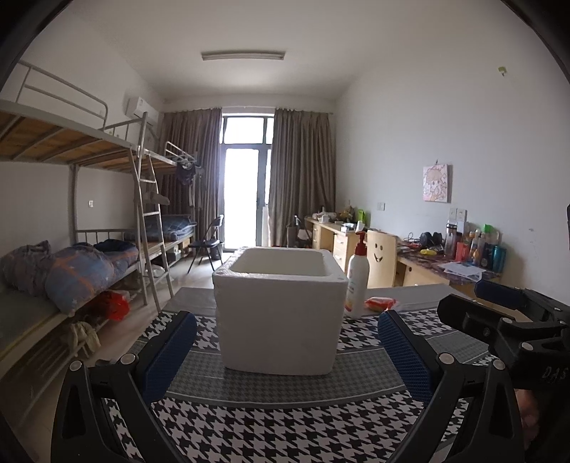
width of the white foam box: 6.5 inches
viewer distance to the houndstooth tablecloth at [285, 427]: 7.8 inches
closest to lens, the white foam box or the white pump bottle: the white foam box
